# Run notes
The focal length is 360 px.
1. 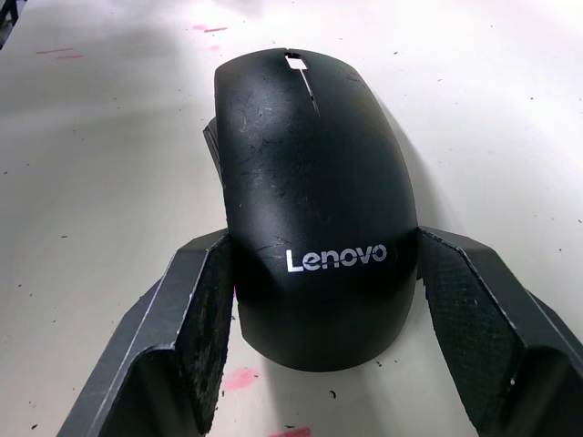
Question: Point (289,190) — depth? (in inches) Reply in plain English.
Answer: From where the picture was taken, point (289,190) is about 3.9 in away.

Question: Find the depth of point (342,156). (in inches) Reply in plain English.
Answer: The range from the camera to point (342,156) is 4.2 in.

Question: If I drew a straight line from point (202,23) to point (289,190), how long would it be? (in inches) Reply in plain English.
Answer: The vector from point (202,23) to point (289,190) has a length of 8.3 in.

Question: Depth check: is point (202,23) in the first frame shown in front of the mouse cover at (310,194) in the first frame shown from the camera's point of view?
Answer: No.

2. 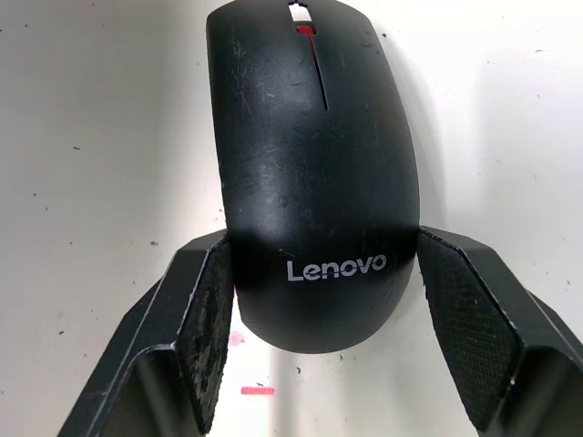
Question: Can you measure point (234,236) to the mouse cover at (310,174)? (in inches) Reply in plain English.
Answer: Going straight from point (234,236) to the mouse cover at (310,174) covers 1.1 in.

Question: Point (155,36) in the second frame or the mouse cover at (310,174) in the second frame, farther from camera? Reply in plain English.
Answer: Of point (155,36) in the second frame and the mouse cover at (310,174) in the second frame, the one with the larger depth is point (155,36) in the second frame.

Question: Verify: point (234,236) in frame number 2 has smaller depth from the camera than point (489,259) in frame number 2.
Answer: No.

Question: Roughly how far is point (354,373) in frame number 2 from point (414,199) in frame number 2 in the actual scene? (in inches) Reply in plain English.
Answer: distance from point (354,373) in frame number 2 to point (414,199) in frame number 2 is roughly 2.7 in

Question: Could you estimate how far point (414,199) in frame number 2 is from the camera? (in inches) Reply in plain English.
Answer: By my estimate, point (414,199) in frame number 2 is 4.4 in from the camera.

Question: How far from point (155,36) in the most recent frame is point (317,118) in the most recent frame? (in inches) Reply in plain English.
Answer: The distance separating point (317,118) in the most recent frame and point (155,36) in the most recent frame is roughly 3.6 in.

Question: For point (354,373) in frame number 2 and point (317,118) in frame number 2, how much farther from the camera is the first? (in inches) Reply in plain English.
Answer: Along the optical axis, point (354,373) in frame number 2 is offset behind point (317,118) in frame number 2 by 1.1 in.

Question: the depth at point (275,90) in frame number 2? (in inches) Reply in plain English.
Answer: The estimated depth of point (275,90) in frame number 2 from the camera is 4.1 in.

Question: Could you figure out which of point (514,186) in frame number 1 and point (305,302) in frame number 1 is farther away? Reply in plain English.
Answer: Ranking point (514,186) in frame number 1 and point (305,302) in frame number 1 by depth, the farther comes out as point (514,186) in frame number 1.

